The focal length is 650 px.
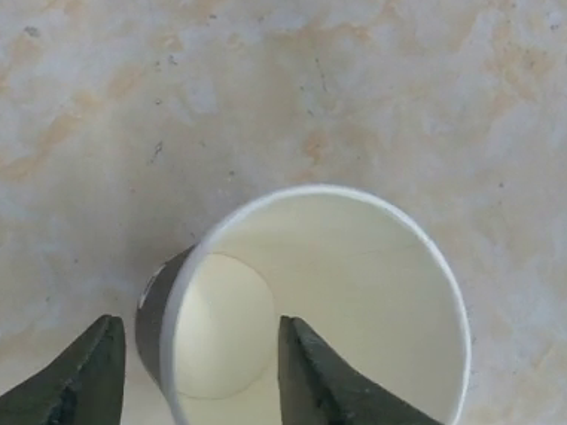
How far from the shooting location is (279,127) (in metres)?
0.293

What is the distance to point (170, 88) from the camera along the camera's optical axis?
0.898 ft

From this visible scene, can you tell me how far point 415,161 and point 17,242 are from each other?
0.188 meters

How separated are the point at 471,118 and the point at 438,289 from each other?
0.169m

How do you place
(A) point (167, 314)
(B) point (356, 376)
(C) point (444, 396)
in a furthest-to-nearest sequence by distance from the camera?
1. (C) point (444, 396)
2. (A) point (167, 314)
3. (B) point (356, 376)

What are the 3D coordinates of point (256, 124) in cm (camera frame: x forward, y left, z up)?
(28.8, 1.3, 3.9)

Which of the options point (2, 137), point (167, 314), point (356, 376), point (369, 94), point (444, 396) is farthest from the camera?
point (369, 94)

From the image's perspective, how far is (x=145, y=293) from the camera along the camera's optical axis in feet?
0.838

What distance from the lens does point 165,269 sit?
0.810 ft

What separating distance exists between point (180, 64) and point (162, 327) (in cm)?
15.3

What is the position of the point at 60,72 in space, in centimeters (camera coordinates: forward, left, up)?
(25.5, 9.1, 5.7)

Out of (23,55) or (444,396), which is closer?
(444,396)

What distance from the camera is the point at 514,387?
33.0cm

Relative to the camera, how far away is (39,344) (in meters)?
0.240

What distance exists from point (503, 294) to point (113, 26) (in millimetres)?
225

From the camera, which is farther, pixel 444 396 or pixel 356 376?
pixel 444 396

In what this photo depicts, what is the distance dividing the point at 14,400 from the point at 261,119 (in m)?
0.212

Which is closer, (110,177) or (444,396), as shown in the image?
(444,396)

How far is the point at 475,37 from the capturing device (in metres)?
0.343

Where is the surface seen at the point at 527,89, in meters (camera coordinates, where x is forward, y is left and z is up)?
(0.353, -0.124, 0.062)

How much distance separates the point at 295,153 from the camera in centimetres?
29.5

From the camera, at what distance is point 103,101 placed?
26.1 centimetres

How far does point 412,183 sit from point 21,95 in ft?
0.598
